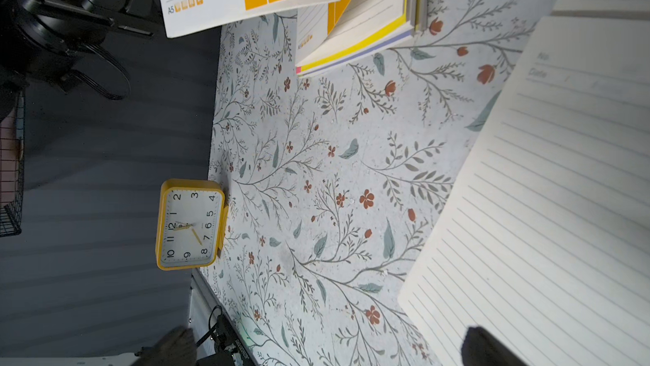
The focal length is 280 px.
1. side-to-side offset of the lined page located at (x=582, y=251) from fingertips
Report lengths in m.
Roughly 0.131 metres right for the lined page located at (x=582, y=251).
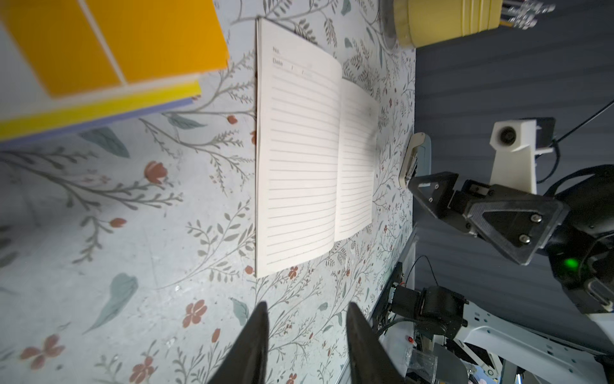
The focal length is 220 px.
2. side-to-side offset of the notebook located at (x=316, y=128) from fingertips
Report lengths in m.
Roughly 0.011 metres right for the notebook located at (x=316, y=128).
